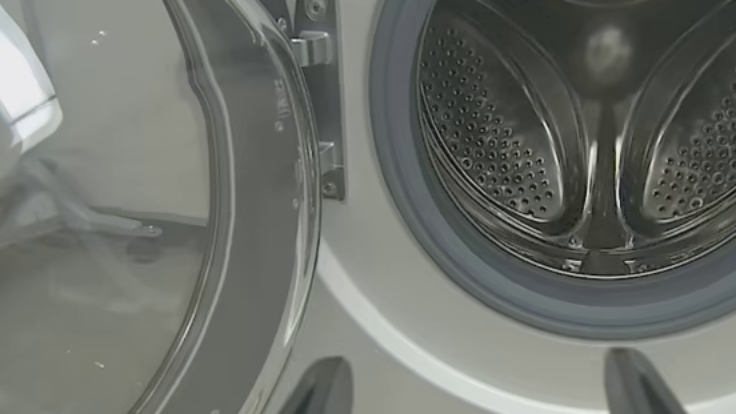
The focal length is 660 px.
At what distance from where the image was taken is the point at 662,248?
1.511ft

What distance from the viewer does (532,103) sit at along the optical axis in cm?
47.8

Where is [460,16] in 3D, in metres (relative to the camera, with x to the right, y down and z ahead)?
(0.061, -0.124, 0.438)

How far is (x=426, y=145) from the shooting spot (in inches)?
18.38

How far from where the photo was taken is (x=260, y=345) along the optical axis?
344mm

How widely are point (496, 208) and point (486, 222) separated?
0.014 m

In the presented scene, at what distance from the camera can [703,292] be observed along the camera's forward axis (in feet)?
1.420

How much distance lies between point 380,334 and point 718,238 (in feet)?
0.849

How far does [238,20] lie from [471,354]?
1.047ft

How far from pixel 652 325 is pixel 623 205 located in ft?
0.296

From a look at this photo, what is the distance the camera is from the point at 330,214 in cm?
50.0

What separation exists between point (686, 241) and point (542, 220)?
4.15 inches

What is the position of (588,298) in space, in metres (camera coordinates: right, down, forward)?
(0.163, 0.068, 0.471)

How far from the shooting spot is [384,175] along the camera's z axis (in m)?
0.480

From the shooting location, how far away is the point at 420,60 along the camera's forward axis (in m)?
0.440

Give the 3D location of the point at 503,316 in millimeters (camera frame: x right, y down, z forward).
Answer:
(103, 84, 494)

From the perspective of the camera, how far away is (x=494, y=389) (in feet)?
1.682
